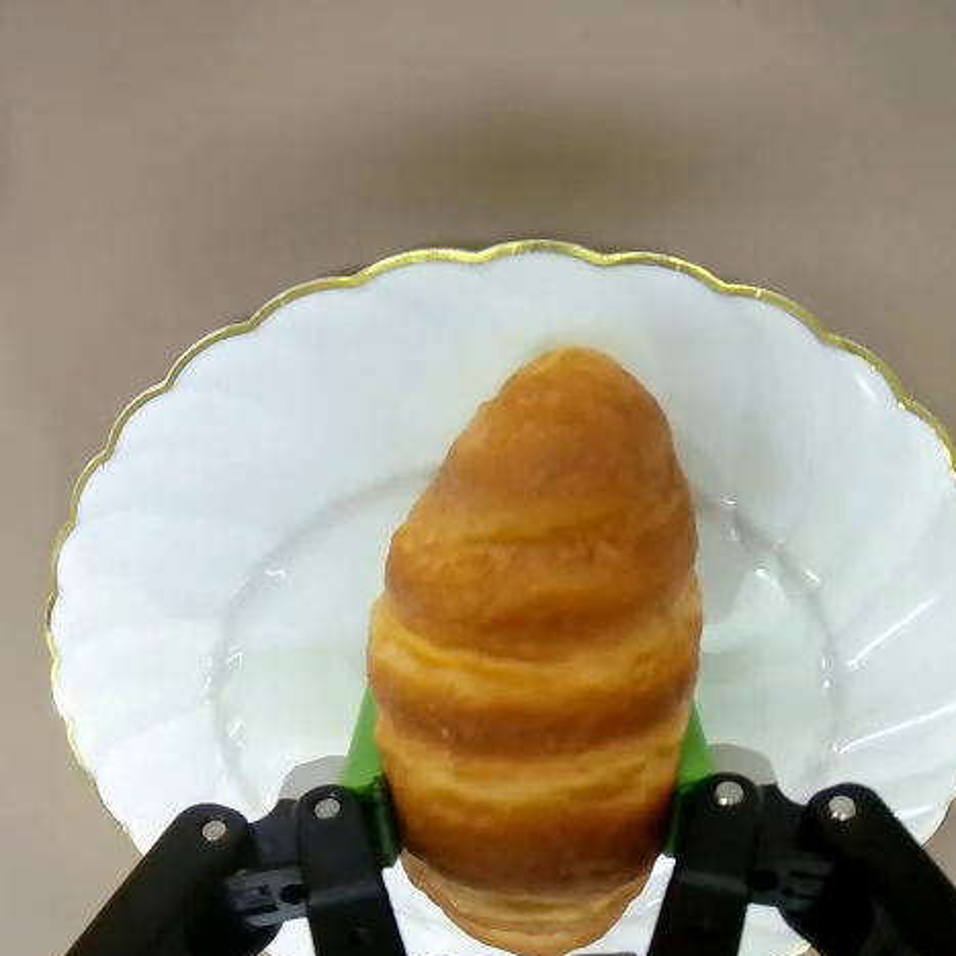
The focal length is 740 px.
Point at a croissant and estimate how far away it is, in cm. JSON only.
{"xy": [535, 633], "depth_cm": 10.8}
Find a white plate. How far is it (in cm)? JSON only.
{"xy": [242, 500], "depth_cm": 13.2}
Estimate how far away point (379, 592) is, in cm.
14.1
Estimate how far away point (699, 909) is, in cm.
8.8
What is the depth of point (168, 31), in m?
0.107
